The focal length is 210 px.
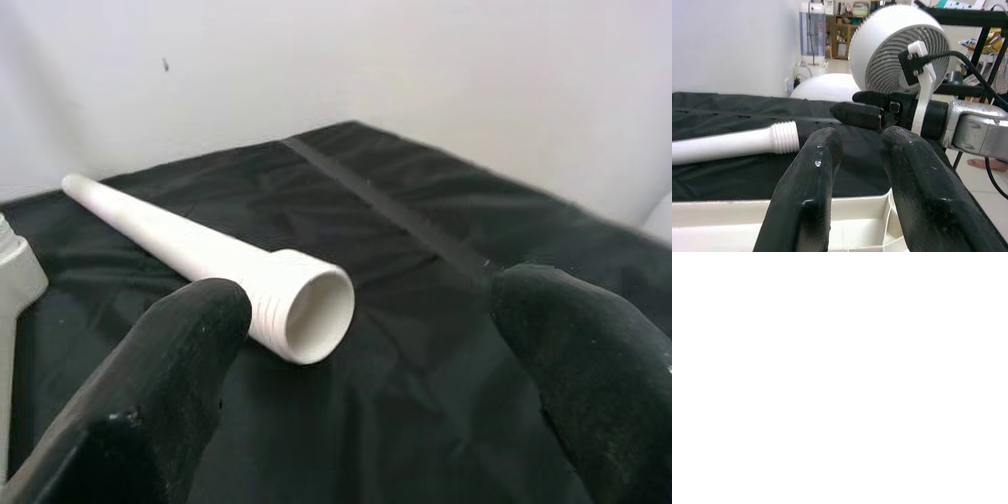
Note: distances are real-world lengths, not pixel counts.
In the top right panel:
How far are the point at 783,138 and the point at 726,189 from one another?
0.102 m

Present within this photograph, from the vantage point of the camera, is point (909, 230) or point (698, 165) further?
point (698, 165)

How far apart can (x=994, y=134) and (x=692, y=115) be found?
50.9cm

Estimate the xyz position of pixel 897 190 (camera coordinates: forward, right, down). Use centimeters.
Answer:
(7.9, 2.1, 2.4)

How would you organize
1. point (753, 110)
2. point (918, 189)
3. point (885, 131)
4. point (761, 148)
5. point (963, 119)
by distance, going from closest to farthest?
point (918, 189), point (885, 131), point (963, 119), point (761, 148), point (753, 110)

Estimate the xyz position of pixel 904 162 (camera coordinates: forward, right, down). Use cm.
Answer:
(7.0, 2.1, 1.2)

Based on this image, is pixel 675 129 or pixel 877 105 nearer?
pixel 877 105

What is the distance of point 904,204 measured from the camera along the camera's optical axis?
7.3 centimetres

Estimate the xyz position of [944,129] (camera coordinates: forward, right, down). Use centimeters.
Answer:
(24.3, 11.8, 0.4)

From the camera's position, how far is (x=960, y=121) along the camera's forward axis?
0.756 ft

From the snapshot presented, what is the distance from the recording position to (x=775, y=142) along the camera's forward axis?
323mm

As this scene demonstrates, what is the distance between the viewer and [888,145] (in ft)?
0.286

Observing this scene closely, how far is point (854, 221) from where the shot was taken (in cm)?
24.5

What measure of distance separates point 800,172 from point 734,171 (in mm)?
287

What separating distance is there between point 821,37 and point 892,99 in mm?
1197

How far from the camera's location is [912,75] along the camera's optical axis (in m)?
0.245

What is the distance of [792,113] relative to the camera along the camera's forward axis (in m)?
0.475

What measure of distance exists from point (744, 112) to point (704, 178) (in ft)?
0.669

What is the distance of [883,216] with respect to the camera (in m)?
0.243

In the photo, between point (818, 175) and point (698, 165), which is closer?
point (818, 175)

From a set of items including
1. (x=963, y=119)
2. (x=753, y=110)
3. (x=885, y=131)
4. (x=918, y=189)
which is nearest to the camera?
(x=918, y=189)

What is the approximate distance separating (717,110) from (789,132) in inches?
9.38

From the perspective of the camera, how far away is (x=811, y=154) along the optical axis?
2.81 inches
